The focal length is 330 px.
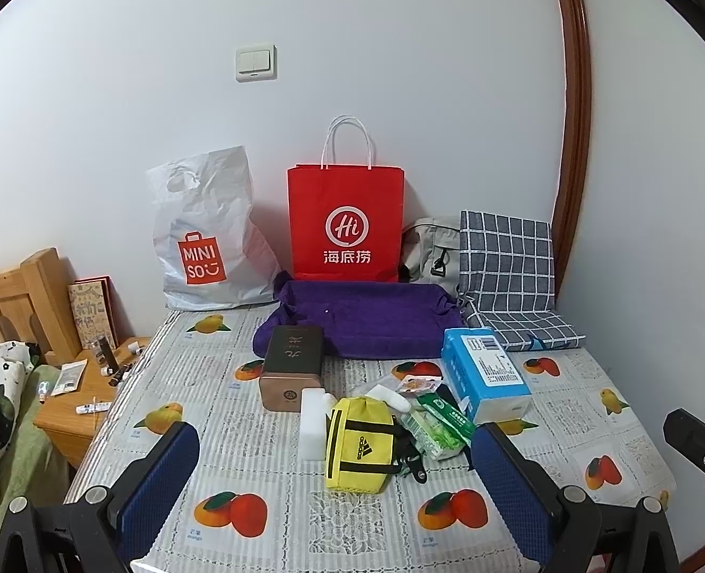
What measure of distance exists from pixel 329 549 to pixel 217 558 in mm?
116

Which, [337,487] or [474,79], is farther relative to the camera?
[474,79]

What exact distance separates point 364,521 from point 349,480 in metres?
0.049

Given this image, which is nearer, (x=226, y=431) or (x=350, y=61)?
(x=226, y=431)

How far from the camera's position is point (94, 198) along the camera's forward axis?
647 mm

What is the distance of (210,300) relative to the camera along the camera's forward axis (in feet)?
2.014

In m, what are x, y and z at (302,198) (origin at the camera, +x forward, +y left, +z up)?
(0.618, 0.094, 0.174)

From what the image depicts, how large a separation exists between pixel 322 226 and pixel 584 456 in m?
0.613

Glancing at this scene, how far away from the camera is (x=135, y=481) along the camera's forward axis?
5.9 centimetres

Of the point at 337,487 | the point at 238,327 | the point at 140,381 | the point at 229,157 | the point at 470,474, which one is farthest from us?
the point at 238,327

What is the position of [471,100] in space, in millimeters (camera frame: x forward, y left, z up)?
(654, -285, 454)

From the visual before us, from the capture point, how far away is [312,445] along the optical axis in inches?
12.86

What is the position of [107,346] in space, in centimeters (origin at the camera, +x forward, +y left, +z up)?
(65.5, 62.7, -13.3)

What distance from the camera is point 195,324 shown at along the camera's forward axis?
58.5 cm

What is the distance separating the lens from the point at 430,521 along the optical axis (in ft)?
0.894

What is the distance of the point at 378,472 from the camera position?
311 millimetres

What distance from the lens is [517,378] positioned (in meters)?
0.406

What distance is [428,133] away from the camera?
688mm

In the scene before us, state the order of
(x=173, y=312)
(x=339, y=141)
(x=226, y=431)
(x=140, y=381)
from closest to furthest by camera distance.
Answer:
(x=226, y=431)
(x=140, y=381)
(x=173, y=312)
(x=339, y=141)

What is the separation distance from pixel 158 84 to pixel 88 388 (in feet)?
2.539

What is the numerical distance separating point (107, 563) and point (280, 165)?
2.450 ft

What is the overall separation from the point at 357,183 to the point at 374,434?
45.9 centimetres

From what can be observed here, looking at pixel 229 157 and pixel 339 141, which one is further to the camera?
pixel 339 141
